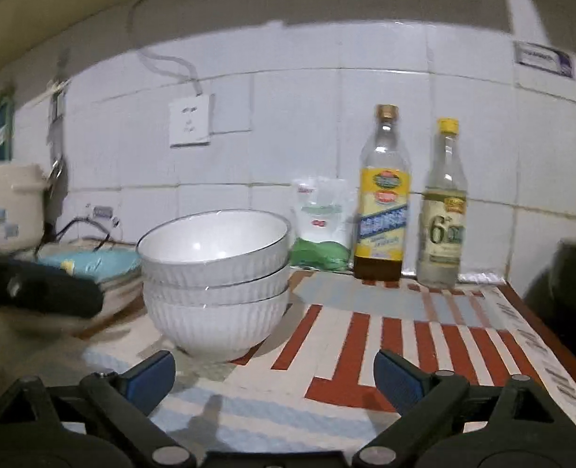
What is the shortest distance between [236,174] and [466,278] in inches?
16.82

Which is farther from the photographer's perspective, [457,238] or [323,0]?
[323,0]

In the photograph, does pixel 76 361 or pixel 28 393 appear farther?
pixel 76 361

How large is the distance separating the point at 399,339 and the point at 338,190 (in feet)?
0.969

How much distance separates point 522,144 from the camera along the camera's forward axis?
0.462m

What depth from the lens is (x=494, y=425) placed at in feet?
0.180

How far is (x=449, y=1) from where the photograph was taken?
45.5 centimetres

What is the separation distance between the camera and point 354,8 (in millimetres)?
504

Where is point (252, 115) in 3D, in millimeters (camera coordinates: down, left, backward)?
(-208, 60, -583)

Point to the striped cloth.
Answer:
(396, 340)

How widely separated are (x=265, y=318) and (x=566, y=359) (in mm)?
299

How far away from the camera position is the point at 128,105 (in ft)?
2.128

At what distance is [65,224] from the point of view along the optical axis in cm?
75.0

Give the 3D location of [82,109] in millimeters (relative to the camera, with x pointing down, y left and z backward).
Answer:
(-309, 476, -687)

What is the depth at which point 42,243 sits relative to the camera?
714 millimetres

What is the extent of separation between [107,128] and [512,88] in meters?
0.790

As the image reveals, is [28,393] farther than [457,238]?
No

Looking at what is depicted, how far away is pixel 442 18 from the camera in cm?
46.5
